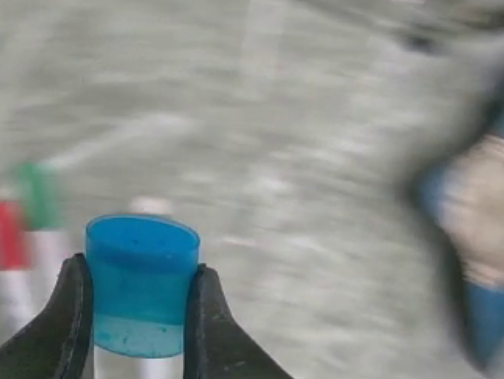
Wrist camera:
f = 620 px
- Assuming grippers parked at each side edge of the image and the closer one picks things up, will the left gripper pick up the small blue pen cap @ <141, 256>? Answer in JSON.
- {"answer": "yes"}
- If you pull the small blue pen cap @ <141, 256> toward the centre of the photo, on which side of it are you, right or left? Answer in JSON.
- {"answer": "right"}
